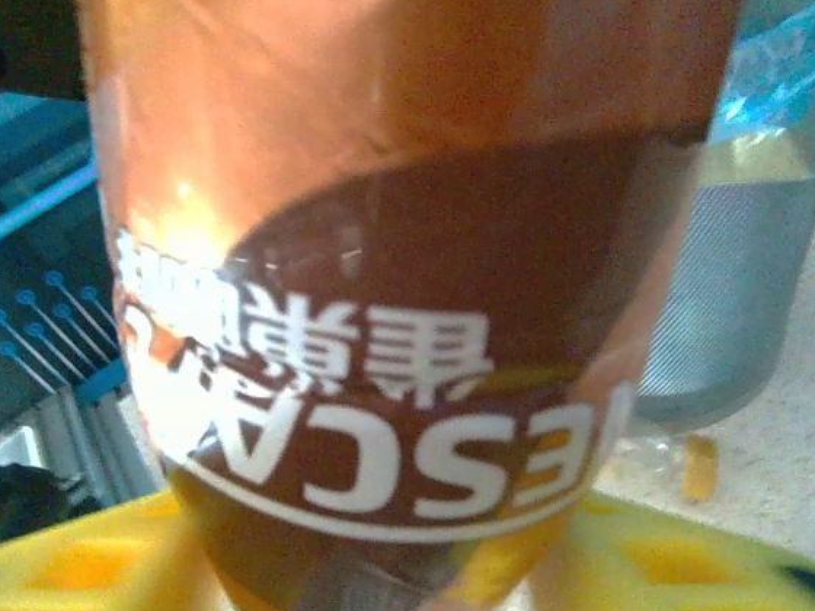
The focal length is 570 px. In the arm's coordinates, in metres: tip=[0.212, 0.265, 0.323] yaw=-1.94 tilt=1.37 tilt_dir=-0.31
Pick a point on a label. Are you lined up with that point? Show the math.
Label: at (408, 316)
Where the gripper would land, going straight down: (374, 509)
Error right in the picture: about 0.019 m
Error up in the picture: about -0.014 m (measured in the arm's xy plane; from this camera angle, the point appears above the landing spot)
Picture right, in the arm's axes = (cos(yaw), sin(yaw)) = (cos(-1.94), sin(-1.94)) = (-0.361, -0.933)
Picture up, in the arm's axes = (-sin(yaw), cos(yaw)) = (0.933, -0.361)
Move = error right * picture right + error up * picture up = 0.019 * (-0.361, -0.933) + (-0.014) * (0.933, -0.361) = (-0.020, -0.013) m
New position = tip + move = (0.212, 0.265) + (-0.020, -0.013) = (0.192, 0.252) m
Distance to move = sqrt((-0.020)^2 + (-0.013)^2) = 0.024 m
Lined up (within 0.02 m)? 0.024 >= 0.02, so no
